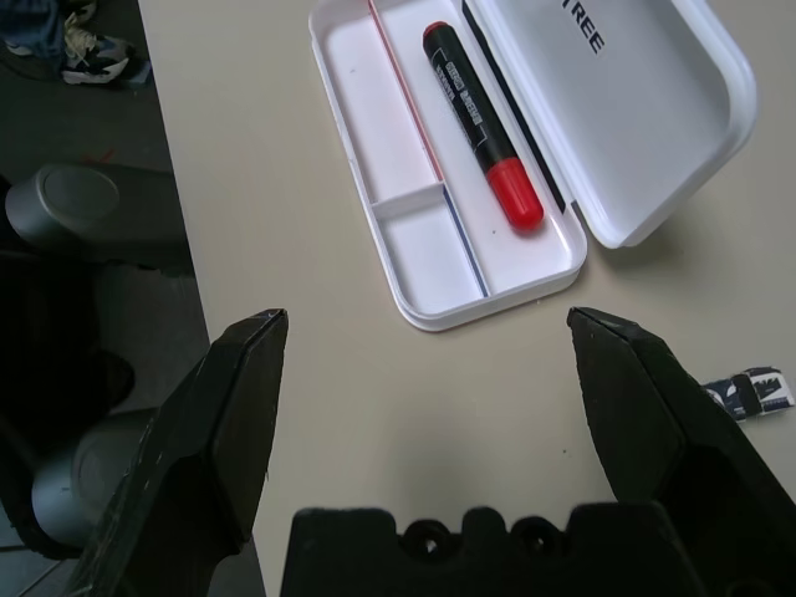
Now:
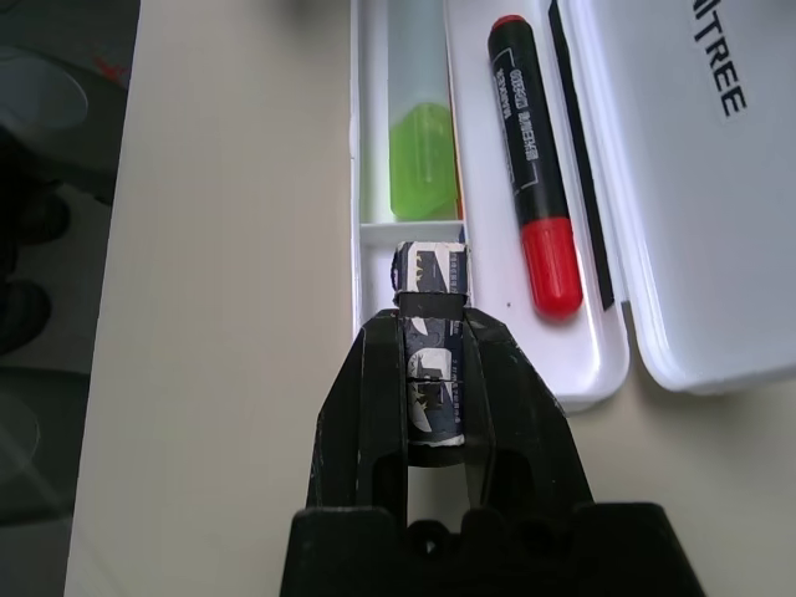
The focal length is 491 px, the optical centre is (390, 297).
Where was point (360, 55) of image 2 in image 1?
[332, 85]
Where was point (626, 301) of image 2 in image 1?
[573, 201]
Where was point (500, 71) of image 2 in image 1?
[438, 67]
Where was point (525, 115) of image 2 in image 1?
[465, 93]
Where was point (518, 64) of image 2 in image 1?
[449, 57]
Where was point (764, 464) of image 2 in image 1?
[707, 287]
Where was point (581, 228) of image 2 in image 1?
[528, 160]
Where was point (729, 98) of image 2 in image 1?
[594, 41]
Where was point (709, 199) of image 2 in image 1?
[602, 112]
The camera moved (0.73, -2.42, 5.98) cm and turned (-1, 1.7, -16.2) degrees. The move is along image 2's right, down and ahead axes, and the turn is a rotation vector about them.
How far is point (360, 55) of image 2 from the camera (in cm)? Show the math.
Match in image 1: (332, 85)
Lens distortion: small
With the camera's turn undone = (332, 85) rotated by (1, -1.7, 16.2) degrees = (380, 64)
Disparity in x = 380 - 360 = 20 px
Pixels from centre = 380 - 390 = -10 px
Depth = (focal length * move right - pixels from centre * move ahead) / disparity = (491 * 0.73 - (-10) * 5.98) / 20 = (358.43 - (-59.8)) / 20 = 418.23 / 20 = 20.9 cm
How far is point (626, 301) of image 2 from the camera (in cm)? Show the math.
Match in image 1: (573, 201)
Lens distortion: small
With the camera's turn undone = (573, 201) rotated by (1, -1.7, 16.2) degrees = (578, 246)
Disparity in y = 246 - 301 = -55 px
Pixels from centre = 246 - 297 = -51 px
Depth = (focal length * move down - pixels from centre * move ahead) / disparity = (491 * (-2.42) - (-51) * 5.98) / (-55) = (-1188.22 - (-304.98)) / (-55) = -883.24 / (-55) = 16.1 cm
